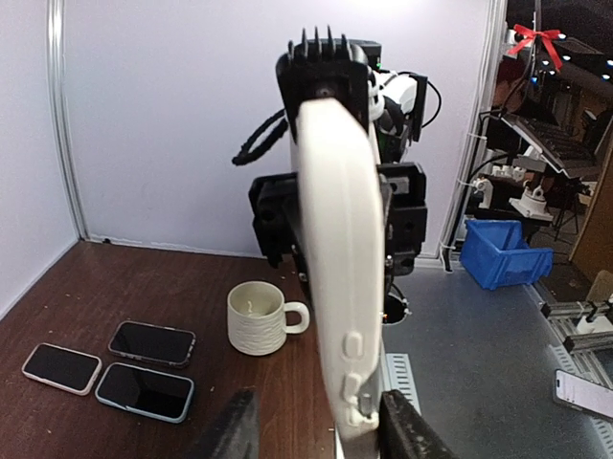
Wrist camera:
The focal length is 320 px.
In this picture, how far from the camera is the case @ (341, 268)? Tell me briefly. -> 0.065 m, roughly.
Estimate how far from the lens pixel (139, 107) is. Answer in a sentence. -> Pixel (139, 107) sits about 0.632 m away.
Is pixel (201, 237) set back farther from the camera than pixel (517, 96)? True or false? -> true
